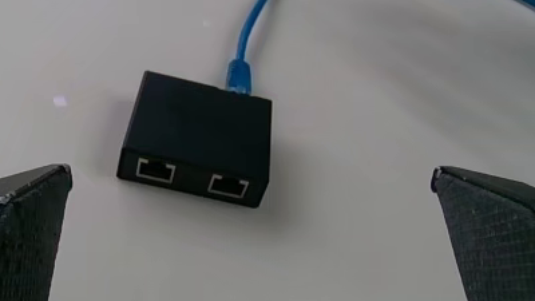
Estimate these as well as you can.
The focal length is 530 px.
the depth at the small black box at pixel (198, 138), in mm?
189 millimetres.

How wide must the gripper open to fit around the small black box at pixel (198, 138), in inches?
2 inches.

